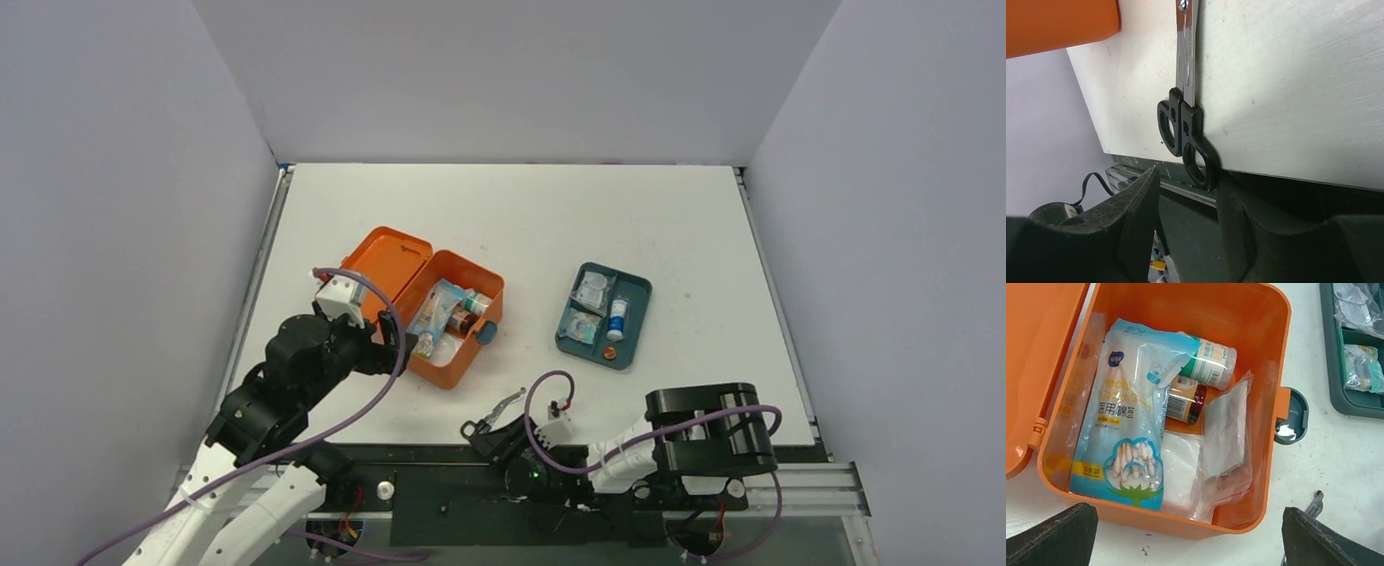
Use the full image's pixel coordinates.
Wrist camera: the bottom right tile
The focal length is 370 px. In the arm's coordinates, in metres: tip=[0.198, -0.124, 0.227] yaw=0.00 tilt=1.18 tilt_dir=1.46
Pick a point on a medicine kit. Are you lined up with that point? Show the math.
Medicine kit: pixel (1267, 338)
Going straight down, the gripper lands at: (1135, 550)
Error right in the picture ≈ 0.099 m
Error up in the picture ≈ 0.187 m
Picture right, in the arm's axes = (cos(yaw), sin(yaw)) = (cos(0.00), sin(0.00)) = (1.000, 0.000)
Picture up, in the arm's axes = (-sin(yaw), cos(yaw)) = (0.000, 1.000)
Move = error right × picture right + error up × picture up = 0.099 × (1.000, 0.000) + 0.187 × (0.000, 1.000) = (0.099, 0.187) m
New position = tip + move = (0.198, -0.124) + (0.099, 0.187) = (0.297, 0.063) m
Length of the move = √(0.099² + 0.187²) = 0.212 m
Lined up (within 0.02 m)? 0.212 ≥ 0.02, so no
